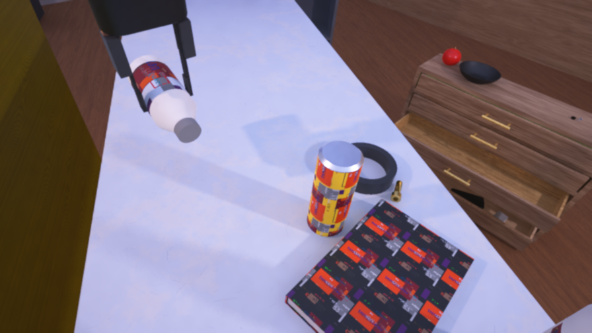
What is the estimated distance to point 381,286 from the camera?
0.388m

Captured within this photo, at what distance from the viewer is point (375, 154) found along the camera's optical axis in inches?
22.25

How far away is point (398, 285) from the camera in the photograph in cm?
39.0

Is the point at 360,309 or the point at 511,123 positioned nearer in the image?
the point at 360,309

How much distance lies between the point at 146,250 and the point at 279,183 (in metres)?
0.208

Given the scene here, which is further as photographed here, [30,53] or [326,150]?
[30,53]

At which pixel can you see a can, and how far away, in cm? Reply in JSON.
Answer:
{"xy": [333, 187], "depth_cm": 38.0}

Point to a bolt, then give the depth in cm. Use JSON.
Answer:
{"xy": [396, 192], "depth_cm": 50.4}

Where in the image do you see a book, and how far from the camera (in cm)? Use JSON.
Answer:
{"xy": [381, 278], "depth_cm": 39.5}

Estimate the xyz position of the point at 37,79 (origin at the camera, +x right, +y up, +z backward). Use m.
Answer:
(-0.780, 0.263, -1.000)

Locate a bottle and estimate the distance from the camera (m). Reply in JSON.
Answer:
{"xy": [166, 98], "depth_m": 0.401}

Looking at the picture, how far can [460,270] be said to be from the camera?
412 millimetres

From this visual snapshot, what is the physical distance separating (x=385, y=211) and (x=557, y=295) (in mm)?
1204

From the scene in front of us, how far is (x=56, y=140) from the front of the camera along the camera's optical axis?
1.063 m

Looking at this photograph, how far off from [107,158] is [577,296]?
1595mm

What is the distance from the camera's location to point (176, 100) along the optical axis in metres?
0.404

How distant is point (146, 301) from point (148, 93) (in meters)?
0.247

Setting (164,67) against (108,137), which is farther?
(108,137)

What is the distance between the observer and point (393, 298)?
378 mm

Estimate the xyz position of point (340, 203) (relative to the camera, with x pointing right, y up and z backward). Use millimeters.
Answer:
(54, -44, -400)

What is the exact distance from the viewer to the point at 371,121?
2.162 feet
